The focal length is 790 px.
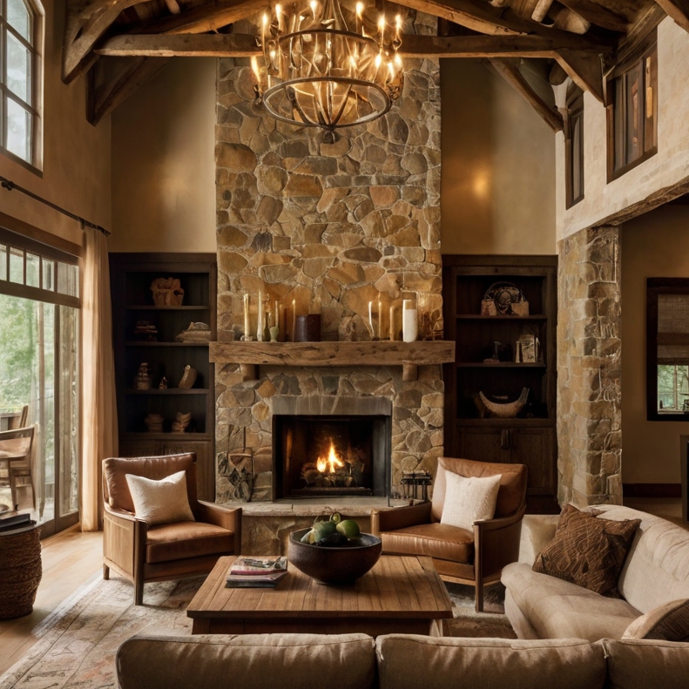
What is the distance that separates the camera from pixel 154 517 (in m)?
5.24

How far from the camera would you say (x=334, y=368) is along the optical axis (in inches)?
295

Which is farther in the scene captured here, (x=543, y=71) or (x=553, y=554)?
(x=543, y=71)

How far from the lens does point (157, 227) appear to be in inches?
310

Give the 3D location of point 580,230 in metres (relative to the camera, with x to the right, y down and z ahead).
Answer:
(2.15, -1.04, 7.13)

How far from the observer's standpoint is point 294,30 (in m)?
3.76

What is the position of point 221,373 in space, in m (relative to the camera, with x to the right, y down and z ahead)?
(-1.16, 0.27, 7.44)

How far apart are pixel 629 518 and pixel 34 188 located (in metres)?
4.70

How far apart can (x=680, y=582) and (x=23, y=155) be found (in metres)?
5.13

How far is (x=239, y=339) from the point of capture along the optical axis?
24.5ft

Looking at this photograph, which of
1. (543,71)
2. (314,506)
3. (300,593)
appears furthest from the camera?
(543,71)

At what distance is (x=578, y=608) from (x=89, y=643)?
2508mm

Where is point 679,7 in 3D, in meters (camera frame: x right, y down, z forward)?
(2.15, -2.16, 4.97)

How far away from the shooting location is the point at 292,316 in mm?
7499

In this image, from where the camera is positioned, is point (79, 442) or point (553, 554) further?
point (79, 442)

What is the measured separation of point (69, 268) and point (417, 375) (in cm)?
333

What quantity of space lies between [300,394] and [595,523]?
3849mm

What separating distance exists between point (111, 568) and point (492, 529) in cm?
249

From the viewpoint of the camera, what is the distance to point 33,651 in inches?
159

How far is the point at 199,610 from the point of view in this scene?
11.4ft

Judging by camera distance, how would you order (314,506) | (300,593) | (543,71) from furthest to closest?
(543,71) → (314,506) → (300,593)

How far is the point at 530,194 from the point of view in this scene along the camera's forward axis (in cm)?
798
